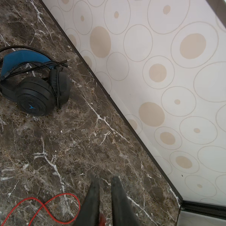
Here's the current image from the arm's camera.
Question: Which way is the blue arrow-shaped emblem located at (31, 107) from the fingertips, left or right, and how far in inches?
Answer: left by 7.3 inches

Question: If we only count the gripper's forward direction, how far is the blue arrow-shaped emblem located at (31, 107) from the fingertips in inches?
Answer: ~9.2 inches

